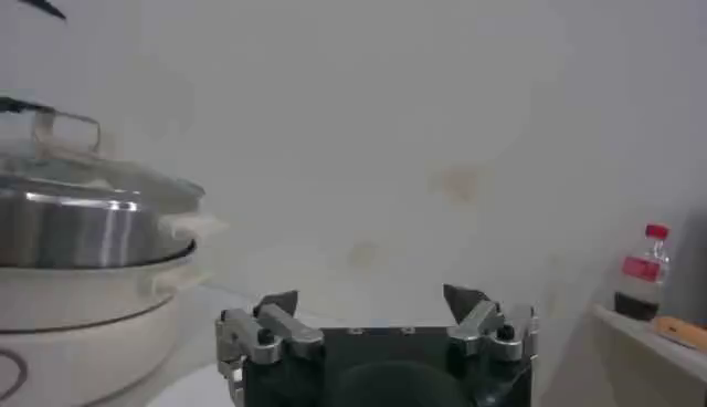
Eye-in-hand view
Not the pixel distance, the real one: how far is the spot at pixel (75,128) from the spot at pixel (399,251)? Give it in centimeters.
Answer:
72 centimetres
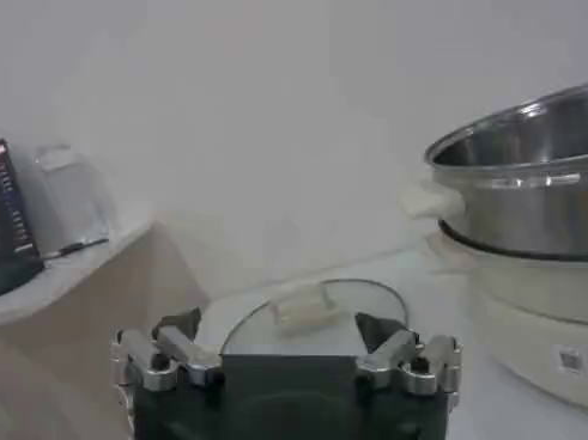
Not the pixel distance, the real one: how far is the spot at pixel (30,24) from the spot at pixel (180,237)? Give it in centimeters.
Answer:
50 centimetres
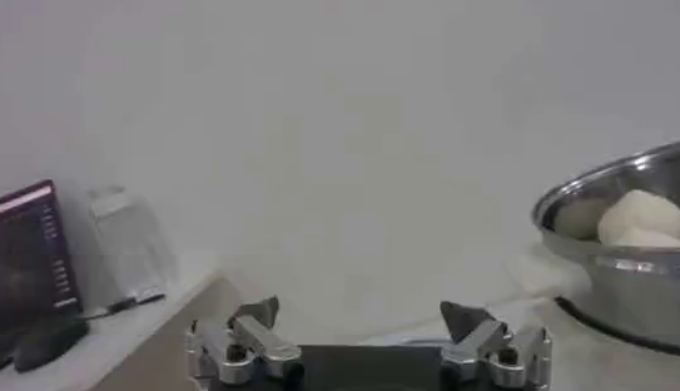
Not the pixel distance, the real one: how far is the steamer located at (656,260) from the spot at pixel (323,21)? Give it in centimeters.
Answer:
56 centimetres
